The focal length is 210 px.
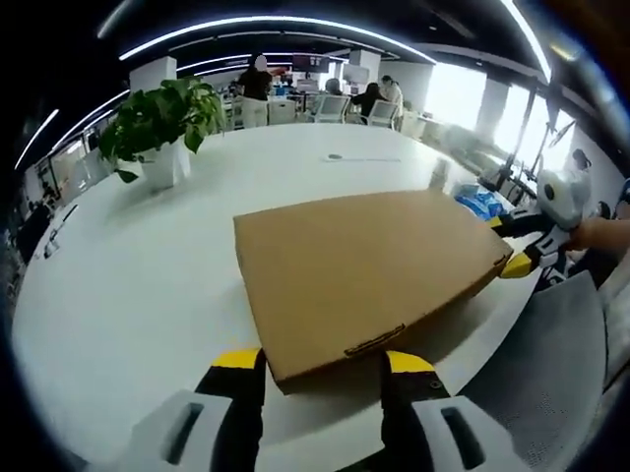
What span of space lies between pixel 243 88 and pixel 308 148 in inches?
89.63

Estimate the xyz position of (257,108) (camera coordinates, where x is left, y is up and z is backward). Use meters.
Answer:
(0.855, 1.884, -2.037)

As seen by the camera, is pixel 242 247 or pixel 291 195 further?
pixel 291 195

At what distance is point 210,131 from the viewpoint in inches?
17.10

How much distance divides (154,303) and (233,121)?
3010 mm

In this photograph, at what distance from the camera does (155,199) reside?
1.230 feet

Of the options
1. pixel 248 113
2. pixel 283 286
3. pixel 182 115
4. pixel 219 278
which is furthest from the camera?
pixel 248 113

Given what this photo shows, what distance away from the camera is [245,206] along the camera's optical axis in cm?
35.8

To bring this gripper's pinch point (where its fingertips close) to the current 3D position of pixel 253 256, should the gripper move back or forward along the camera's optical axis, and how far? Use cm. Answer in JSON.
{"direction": "forward", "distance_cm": 1.9}

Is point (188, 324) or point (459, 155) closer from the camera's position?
point (188, 324)

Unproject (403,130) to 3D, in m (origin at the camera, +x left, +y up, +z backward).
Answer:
(-1.511, 2.441, -3.251)

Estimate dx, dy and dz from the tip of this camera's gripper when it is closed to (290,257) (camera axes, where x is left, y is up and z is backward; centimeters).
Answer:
(2.1, 5.0, -1.9)

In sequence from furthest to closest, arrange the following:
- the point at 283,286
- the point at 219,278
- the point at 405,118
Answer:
the point at 405,118
the point at 219,278
the point at 283,286

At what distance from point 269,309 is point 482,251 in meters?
0.212

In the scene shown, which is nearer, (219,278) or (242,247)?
(242,247)

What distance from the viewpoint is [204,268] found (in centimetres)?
25.3

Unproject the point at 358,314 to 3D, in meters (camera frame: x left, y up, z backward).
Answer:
(-0.019, -0.033, -0.114)

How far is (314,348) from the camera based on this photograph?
0.099m

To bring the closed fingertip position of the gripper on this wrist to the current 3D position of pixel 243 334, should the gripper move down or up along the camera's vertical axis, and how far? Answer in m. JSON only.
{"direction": "down", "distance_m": 0.034}

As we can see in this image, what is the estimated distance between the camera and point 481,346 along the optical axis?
199mm

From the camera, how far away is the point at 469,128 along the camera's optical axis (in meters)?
2.885

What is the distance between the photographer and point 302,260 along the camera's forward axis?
5.60 inches

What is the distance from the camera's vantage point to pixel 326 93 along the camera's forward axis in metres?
2.008

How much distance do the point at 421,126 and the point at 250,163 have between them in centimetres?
442.7

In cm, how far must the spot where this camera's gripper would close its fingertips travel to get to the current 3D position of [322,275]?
3.9

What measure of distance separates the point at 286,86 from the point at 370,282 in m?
5.926

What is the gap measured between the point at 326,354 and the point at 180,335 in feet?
0.633
